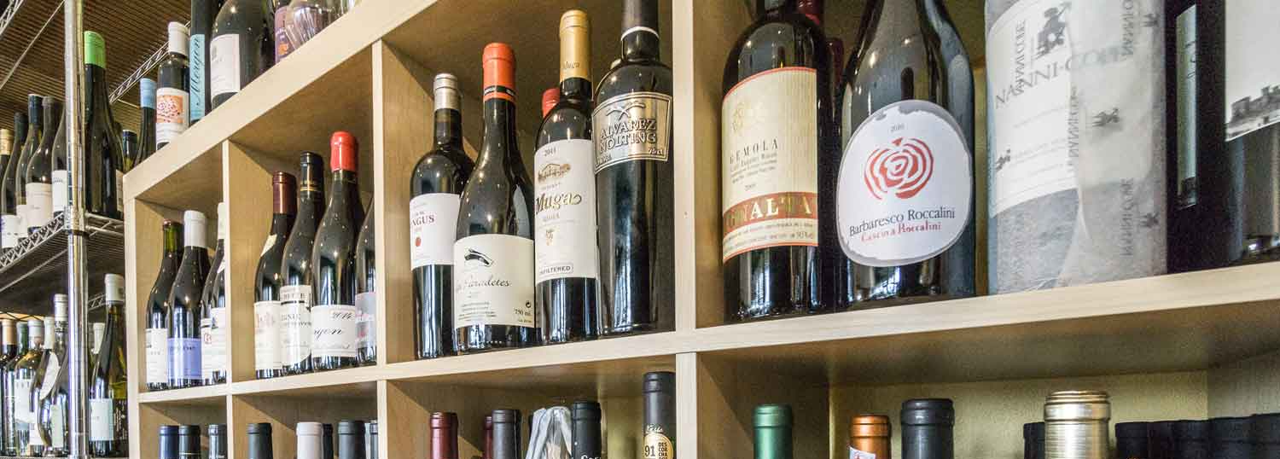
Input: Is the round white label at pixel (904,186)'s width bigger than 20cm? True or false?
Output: false
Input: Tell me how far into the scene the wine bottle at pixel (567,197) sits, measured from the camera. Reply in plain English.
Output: The wine bottle at pixel (567,197) sits about 77.3cm away.
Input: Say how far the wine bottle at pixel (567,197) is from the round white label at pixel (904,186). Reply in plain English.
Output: 30.5cm or so.
